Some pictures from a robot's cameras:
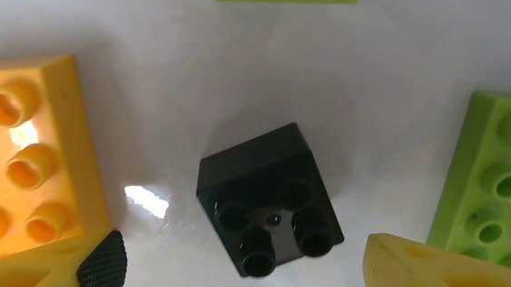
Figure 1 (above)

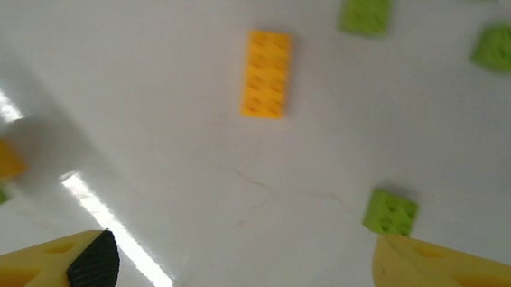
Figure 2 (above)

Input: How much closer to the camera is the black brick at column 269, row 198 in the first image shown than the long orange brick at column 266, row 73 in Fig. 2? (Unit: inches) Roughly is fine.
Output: 7 inches
